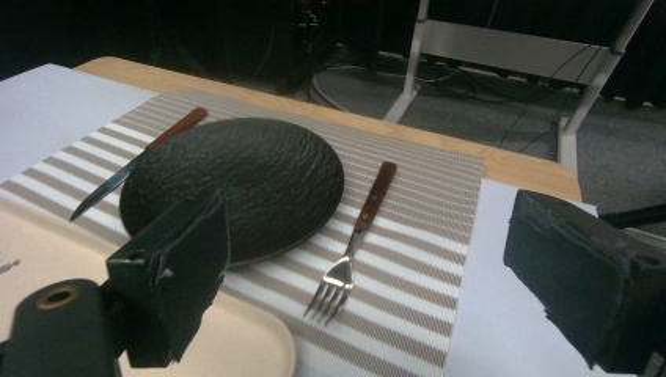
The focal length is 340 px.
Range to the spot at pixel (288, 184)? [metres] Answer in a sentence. The spot at pixel (288, 184) is at a depth of 0.343m.
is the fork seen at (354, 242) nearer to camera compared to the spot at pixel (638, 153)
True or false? true
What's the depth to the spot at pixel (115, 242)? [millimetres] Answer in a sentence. Relative to the camera, the spot at pixel (115, 242) sits at a depth of 298mm.
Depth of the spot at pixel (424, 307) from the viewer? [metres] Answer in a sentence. The spot at pixel (424, 307) sits 0.261m from the camera.
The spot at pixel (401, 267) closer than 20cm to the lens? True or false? false
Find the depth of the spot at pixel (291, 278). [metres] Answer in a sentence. The z-distance from the camera to the spot at pixel (291, 278) is 0.277m.
